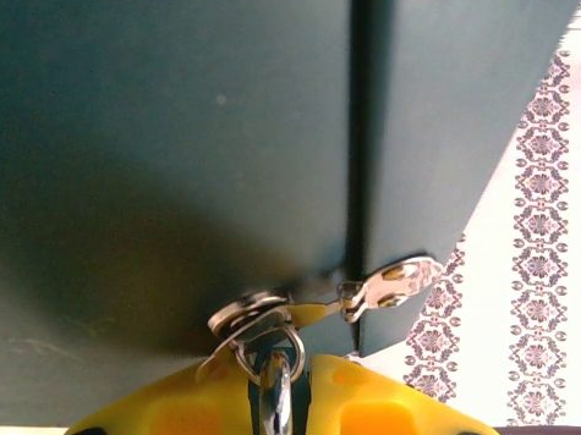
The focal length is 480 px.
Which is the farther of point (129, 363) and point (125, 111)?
point (129, 363)

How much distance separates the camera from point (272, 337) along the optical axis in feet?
0.250

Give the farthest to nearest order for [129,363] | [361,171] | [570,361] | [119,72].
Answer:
[570,361] > [129,363] > [361,171] > [119,72]

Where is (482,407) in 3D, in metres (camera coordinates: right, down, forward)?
(0.254, 0.251, 0.647)

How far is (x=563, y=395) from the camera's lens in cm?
63.5

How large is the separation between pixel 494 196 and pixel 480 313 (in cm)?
17.0

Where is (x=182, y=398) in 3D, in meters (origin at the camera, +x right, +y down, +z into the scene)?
(-0.016, 0.027, 0.072)

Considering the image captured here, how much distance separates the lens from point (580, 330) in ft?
2.124

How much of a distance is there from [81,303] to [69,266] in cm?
1.1

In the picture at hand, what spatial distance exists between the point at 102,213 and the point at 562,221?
74.0 centimetres

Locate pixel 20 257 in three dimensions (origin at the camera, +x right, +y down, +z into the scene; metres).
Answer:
(-0.036, 0.005, 0.064)

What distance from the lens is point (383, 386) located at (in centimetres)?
7.8

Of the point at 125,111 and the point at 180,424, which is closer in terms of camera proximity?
the point at 125,111

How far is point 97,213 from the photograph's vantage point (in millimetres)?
60

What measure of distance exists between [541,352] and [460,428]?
0.677 meters

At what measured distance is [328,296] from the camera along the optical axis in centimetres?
8.9

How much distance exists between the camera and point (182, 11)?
0.042 m

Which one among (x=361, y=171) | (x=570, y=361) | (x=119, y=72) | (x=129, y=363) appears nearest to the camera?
(x=119, y=72)

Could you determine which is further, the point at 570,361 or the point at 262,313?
the point at 570,361

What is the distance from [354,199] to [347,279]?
0.022 metres

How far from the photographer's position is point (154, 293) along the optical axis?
0.076m

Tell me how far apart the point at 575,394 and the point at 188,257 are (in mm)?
716

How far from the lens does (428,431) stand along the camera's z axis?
64 millimetres
